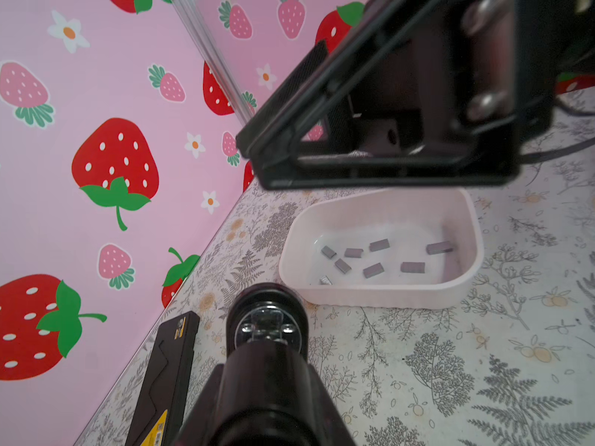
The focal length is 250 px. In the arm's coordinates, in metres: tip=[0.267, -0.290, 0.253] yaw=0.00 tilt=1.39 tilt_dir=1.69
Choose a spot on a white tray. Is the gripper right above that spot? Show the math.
White tray: at (415, 217)
Going straight down, the gripper lands at: (263, 378)
Offset right in the picture: about 0.131 m
Offset up in the picture: about 0.266 m
Picture right, in the arm's axes = (cos(yaw), sin(yaw)) = (cos(0.00), sin(0.00)) = (1.000, 0.000)
Picture up, in the arm's axes = (-sin(yaw), cos(yaw)) = (0.000, 1.000)
Move = offset right * picture right + offset up * picture up = 0.131 * (1.000, 0.000) + 0.266 * (0.000, 1.000) = (0.131, 0.266) m
Goal = tip + move = (0.267, -0.290) + (0.131, 0.266) = (0.398, -0.024) m
Length of the move = sqrt(0.131^2 + 0.266^2) = 0.297 m
Lined up (within 0.02 m)? 0.297 >= 0.02, so no
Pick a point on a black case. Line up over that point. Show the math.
Black case: at (165, 384)
Going straight down, the gripper lands at: (263, 378)
Offset right in the picture: about -0.318 m
Offset up in the picture: about 0.133 m (measured in the arm's xy plane; from this camera angle, the point appears below the landing spot)
Picture right, in the arm's axes = (cos(yaw), sin(yaw)) = (cos(0.00), sin(0.00)) = (1.000, 0.000)
Picture up, in the arm's axes = (-sin(yaw), cos(yaw)) = (0.000, 1.000)
Move = offset right * picture right + offset up * picture up = -0.318 * (1.000, 0.000) + 0.133 * (0.000, 1.000) = (-0.318, 0.133) m
Goal = tip + move = (0.267, -0.290) + (-0.318, 0.133) = (-0.051, -0.157) m
Length of the move = sqrt((-0.318)^2 + 0.133^2) = 0.345 m
Already lined up (within 0.02 m)? 0.345 >= 0.02, so no
